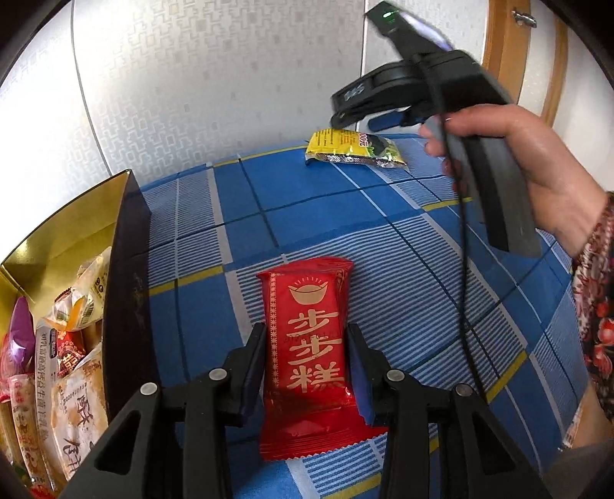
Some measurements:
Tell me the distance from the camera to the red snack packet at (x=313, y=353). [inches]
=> around 4.0 inches
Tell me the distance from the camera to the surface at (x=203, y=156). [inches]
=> around 11.5 inches
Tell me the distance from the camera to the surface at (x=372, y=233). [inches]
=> around 7.6 inches
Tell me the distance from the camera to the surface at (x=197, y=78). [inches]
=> around 7.9 inches
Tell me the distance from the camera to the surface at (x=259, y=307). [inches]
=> around 5.9 inches
